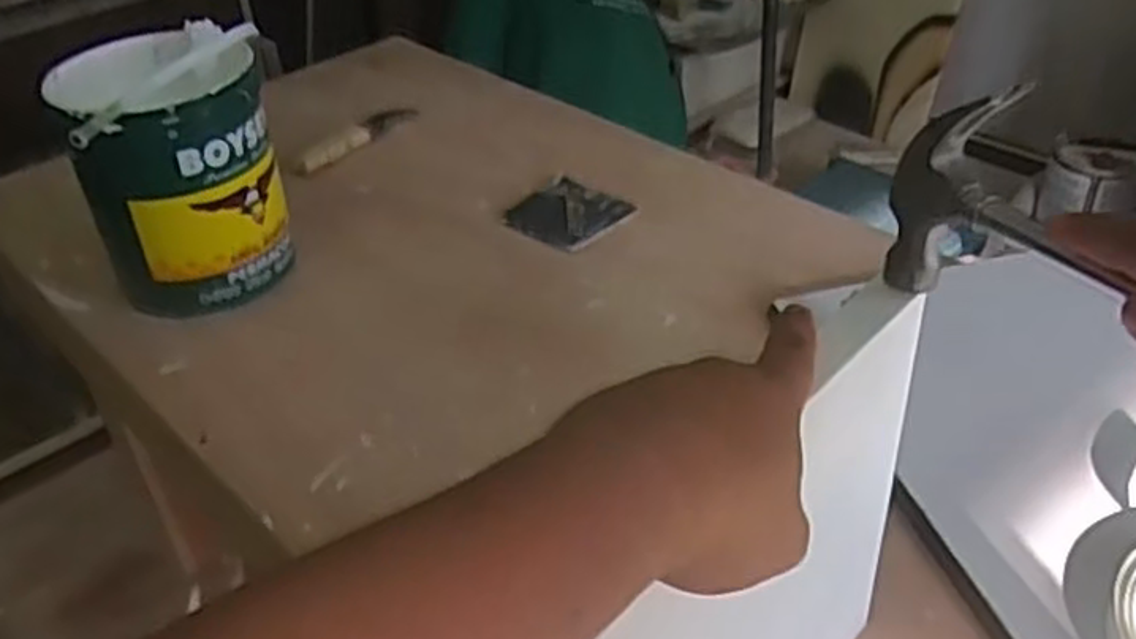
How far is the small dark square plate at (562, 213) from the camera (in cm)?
101.8
